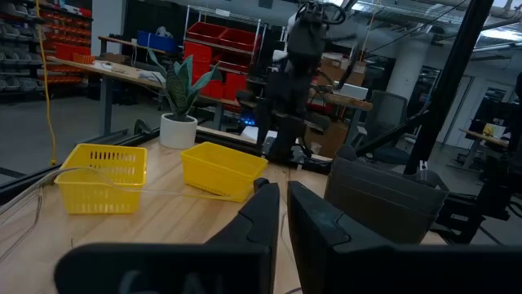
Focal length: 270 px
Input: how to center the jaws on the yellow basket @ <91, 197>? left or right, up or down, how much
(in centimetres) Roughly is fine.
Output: left 25 centimetres, down 13 centimetres
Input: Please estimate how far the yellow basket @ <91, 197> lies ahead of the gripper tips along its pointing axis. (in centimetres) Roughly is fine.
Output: 22 centimetres
